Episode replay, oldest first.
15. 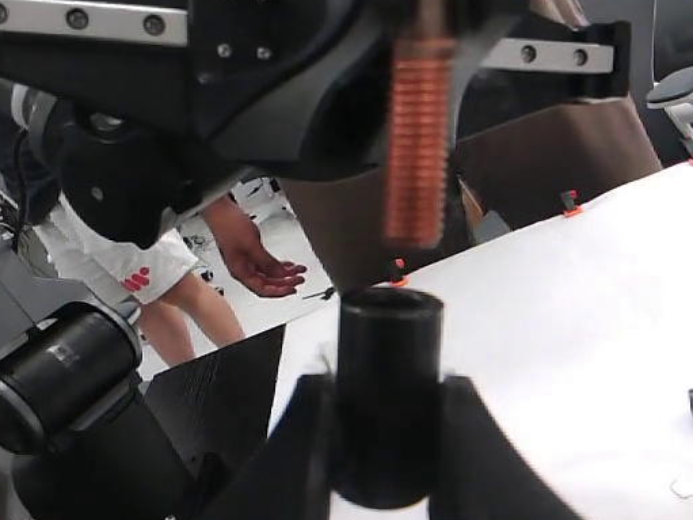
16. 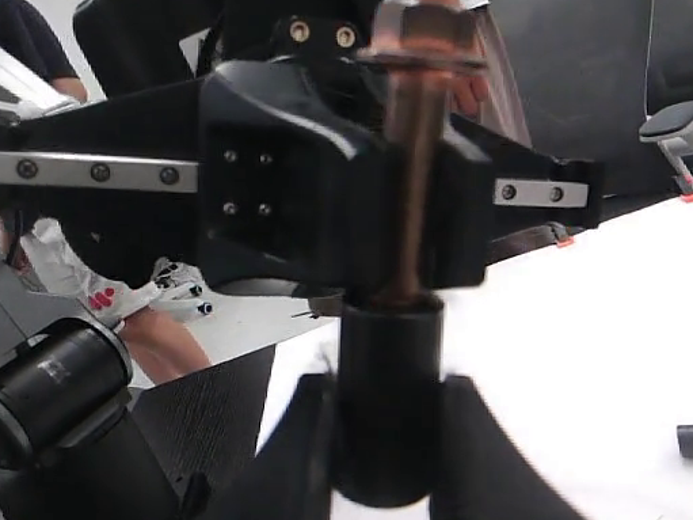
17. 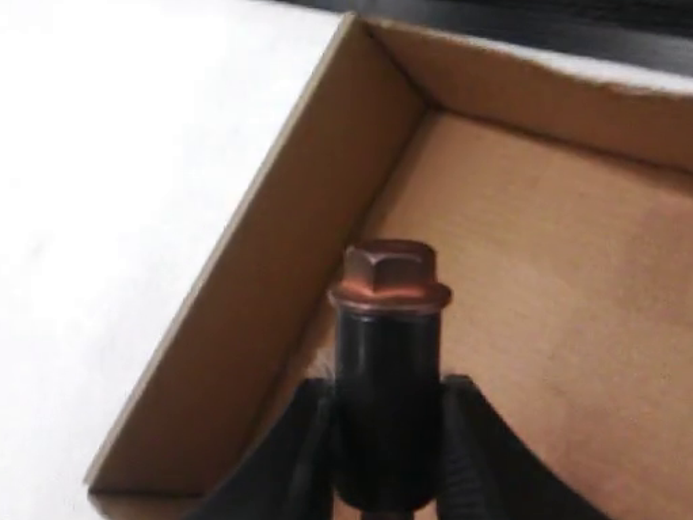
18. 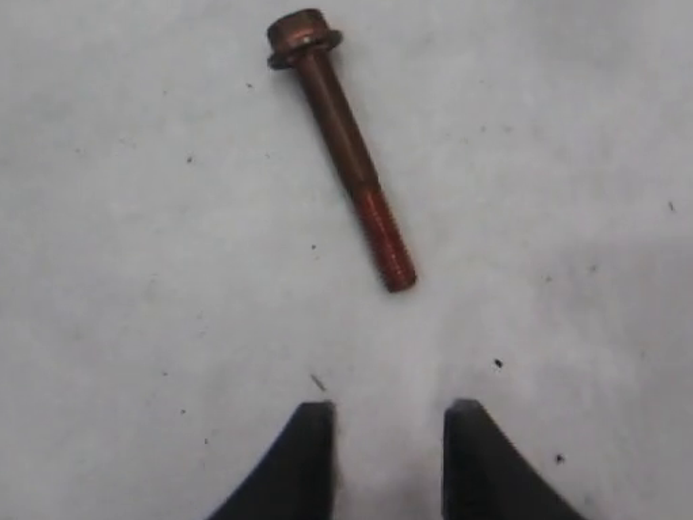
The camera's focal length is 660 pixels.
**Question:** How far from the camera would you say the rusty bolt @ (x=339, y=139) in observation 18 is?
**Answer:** 6.0 in.

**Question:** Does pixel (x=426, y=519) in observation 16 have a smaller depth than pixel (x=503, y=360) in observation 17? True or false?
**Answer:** True.

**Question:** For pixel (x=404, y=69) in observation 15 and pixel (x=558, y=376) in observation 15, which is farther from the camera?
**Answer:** Pixel (x=558, y=376) in observation 15.

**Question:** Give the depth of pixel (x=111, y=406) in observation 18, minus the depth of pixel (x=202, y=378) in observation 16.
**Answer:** -21.6 in.

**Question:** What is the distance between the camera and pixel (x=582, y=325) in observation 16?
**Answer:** 21.2 in.

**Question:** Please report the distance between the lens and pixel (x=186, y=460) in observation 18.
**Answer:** 6.9 in.

